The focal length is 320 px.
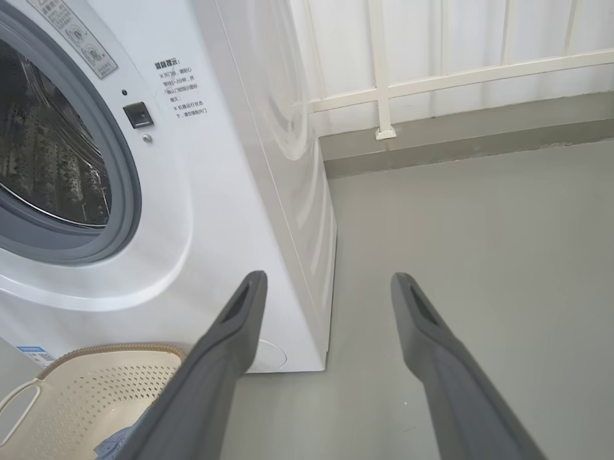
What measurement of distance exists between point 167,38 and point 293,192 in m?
0.228

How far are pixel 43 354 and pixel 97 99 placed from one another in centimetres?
53.4

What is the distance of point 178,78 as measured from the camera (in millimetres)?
254

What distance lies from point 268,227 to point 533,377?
0.435 meters

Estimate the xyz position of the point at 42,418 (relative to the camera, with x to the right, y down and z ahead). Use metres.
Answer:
(-0.416, 0.297, 0.483)

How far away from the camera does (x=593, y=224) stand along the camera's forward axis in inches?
24.11

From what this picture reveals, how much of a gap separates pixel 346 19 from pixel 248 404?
3.143 feet

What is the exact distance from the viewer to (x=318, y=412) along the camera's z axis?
472mm

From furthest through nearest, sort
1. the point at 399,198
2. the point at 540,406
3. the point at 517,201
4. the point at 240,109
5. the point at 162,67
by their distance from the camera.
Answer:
the point at 399,198
the point at 517,201
the point at 540,406
the point at 240,109
the point at 162,67

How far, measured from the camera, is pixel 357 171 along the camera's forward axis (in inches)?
39.96

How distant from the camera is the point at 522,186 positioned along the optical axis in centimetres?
77.0

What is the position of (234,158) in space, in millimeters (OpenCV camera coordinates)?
(-66, -66, 292)

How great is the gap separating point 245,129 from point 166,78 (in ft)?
0.244

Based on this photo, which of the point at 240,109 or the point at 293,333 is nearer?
the point at 240,109

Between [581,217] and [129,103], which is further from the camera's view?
[581,217]

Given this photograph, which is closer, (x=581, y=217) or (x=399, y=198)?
(x=581, y=217)

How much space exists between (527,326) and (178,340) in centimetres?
56.0

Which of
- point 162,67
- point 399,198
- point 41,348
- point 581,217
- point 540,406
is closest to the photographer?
point 162,67

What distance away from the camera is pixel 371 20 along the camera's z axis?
82.2cm

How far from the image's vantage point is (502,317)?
0.511m

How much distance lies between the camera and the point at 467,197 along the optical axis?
2.598 feet

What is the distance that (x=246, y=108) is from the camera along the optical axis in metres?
0.293

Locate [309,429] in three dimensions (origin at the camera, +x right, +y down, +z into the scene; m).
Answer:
(0.005, 0.295, 0.457)
